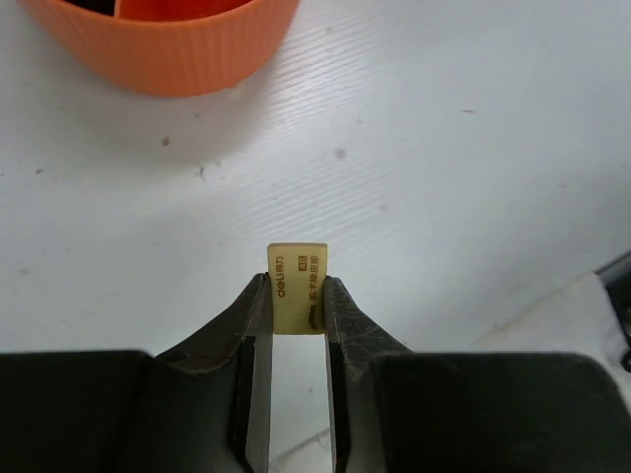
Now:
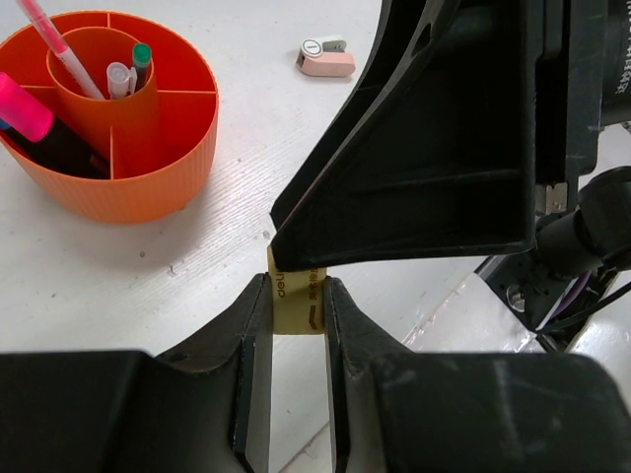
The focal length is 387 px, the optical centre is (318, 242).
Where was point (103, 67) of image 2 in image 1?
out of view
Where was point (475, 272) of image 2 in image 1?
[596, 273]
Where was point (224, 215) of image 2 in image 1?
[289, 110]
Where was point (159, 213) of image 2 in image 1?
[196, 89]
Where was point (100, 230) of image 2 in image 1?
[113, 91]
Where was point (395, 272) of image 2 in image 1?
[495, 248]
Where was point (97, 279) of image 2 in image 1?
[99, 162]
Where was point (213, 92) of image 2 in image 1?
out of view
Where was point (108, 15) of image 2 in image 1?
out of view
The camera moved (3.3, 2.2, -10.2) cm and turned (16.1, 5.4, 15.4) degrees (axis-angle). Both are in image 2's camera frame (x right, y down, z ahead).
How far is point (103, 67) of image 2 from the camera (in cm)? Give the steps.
Match in image 1: out of view, so can't triangulate
Depth by eye ≈ 27.0 cm
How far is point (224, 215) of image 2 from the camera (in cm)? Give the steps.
Match in image 1: (289, 110)
Lens distortion: small
Without the rotation = (289, 110) rotated by (-16.1, -5.4, -15.4) degrees = (236, 238)
Disparity in y = 238 − 215 = 23 px
Pixels from centre = 238 − 242 = -4 px
Depth = (focal length × move down − pixels from centre × move ahead) / disparity = (387 × 2.2 − (-4) × (-10.2)) / 23 = (851.4 − 40.8) / 23 = 810.6 / 23 = 35.2 cm
